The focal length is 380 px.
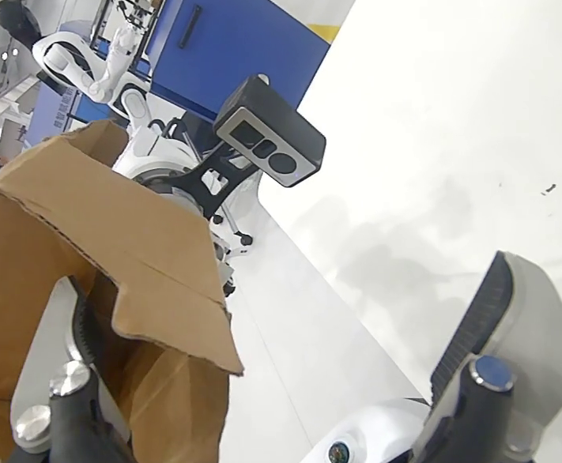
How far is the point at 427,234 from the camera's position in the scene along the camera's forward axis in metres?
0.405

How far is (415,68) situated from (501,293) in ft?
1.598

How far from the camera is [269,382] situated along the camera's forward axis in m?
1.547

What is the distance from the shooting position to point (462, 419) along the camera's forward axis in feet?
0.210

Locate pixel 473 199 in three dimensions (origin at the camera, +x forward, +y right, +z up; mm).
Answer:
(379, 187, 30)

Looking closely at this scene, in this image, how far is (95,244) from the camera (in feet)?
0.353

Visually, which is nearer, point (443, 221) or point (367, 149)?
point (443, 221)

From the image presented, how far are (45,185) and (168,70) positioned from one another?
1266 mm

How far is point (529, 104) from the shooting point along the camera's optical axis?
36.7cm

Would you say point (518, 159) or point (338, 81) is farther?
point (338, 81)

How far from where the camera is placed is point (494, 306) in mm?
88

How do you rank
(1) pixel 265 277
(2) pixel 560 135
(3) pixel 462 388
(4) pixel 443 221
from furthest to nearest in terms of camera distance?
(1) pixel 265 277, (4) pixel 443 221, (2) pixel 560 135, (3) pixel 462 388

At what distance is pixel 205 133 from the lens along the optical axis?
1776mm

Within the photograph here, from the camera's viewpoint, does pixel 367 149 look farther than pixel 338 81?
No

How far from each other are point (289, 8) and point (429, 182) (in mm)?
2684

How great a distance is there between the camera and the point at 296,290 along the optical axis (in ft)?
5.457

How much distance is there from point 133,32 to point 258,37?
3.663 feet

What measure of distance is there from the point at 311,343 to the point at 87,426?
1462 mm

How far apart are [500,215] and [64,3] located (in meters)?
7.298

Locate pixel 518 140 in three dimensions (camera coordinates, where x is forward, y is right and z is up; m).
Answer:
(0.364, 0.219, 0.083)

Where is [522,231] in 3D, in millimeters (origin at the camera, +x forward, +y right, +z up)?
(332, 206, -1)

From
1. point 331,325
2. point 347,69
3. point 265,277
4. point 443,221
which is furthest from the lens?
point 265,277

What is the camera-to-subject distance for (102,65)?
7.110ft
